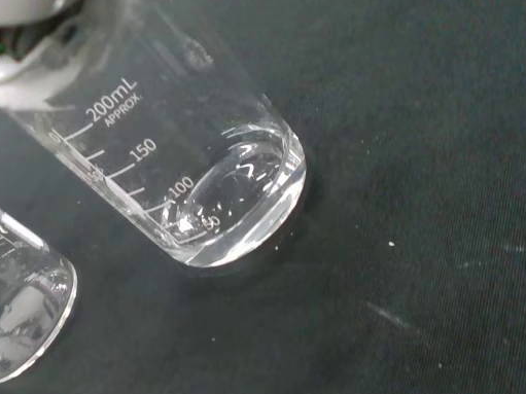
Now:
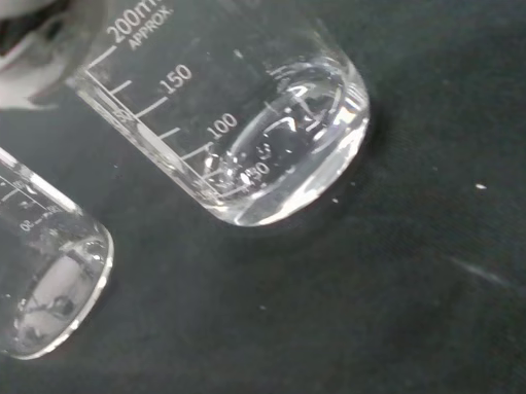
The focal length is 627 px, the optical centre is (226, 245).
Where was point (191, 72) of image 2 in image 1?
[156, 145]
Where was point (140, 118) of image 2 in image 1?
[110, 179]
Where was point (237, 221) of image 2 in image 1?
[190, 262]
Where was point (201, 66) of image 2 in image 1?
[164, 135]
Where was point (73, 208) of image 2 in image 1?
[41, 245]
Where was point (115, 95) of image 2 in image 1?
[90, 160]
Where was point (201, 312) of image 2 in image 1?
[158, 342]
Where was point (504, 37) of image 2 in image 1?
[416, 117]
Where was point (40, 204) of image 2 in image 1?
[8, 239]
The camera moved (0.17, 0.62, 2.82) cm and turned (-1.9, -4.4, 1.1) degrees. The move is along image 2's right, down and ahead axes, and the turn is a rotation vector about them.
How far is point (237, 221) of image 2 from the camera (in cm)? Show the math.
Same point in image 1: (190, 262)
Lens distortion: small
Without the rotation = (190, 262) rotated by (1.9, 4.4, -1.1) degrees = (238, 241)
Shift in y = 241 - 221 = 20 px
Pixels from centre = 241 - 245 = -4 px
Depth = (focal length · move down - pixels from centre · move ahead) / shift = (627 · 0.62 - (-4) · 2.82) / 20 = (388.74 - (-11.28)) / 20 = 400.02 / 20 = 20.0 cm
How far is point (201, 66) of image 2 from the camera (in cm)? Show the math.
Same point in image 1: (164, 135)
Lens distortion: small
Without the rotation = (164, 135) rotated by (1.9, 4.4, -1.1) degrees = (210, 115)
Shift in y = 115 - 66 = 49 px
Pixels from centre = 115 - 245 = -130 px
Depth = (focal length · move down - pixels from centre · move ahead) / shift = (627 · 0.62 - (-130) · 2.82) / 49 = (388.74 - (-366.6)) / 49 = 755.34 / 49 = 15.4 cm
